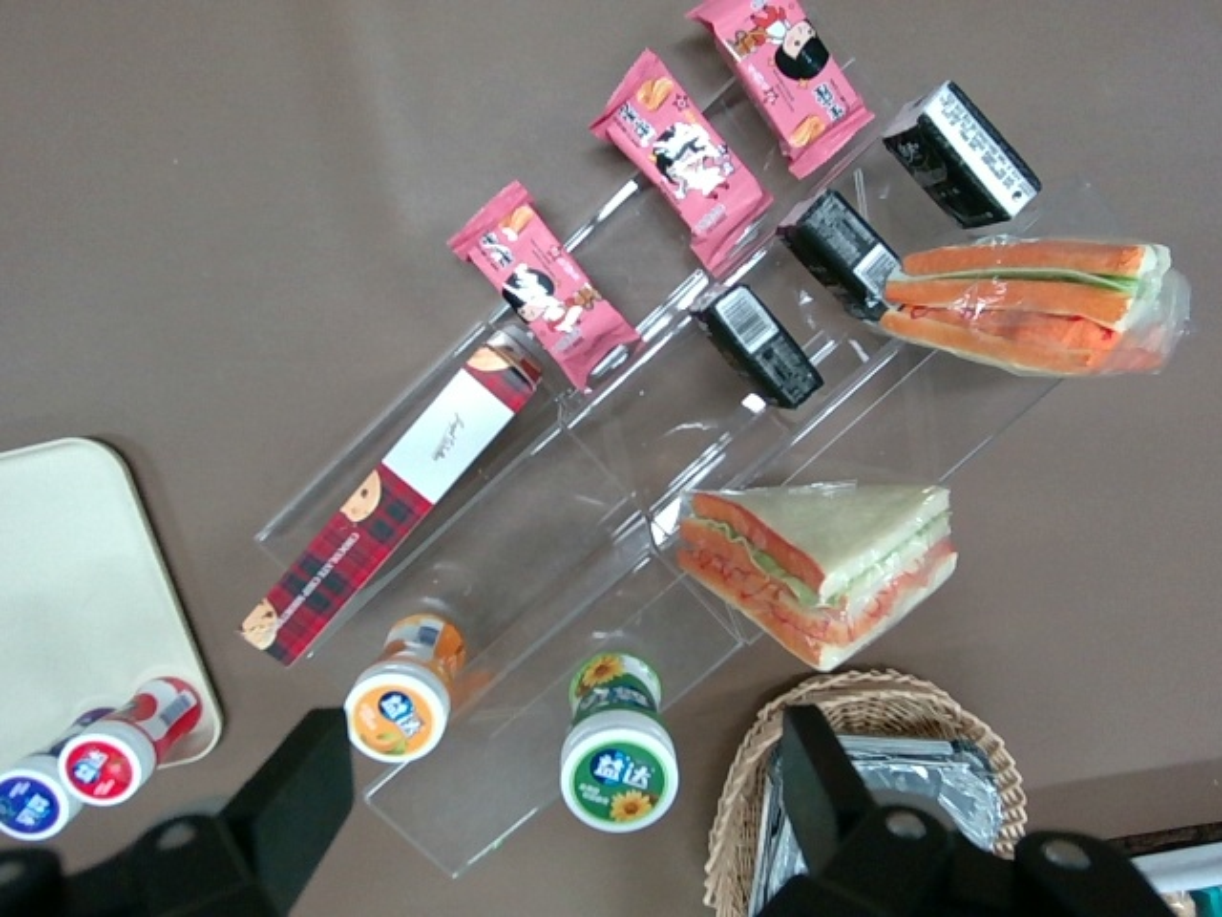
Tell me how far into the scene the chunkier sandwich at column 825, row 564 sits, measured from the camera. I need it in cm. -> I'd say 29.7 cm.
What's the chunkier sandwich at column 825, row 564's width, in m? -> I'd estimate 0.132 m.
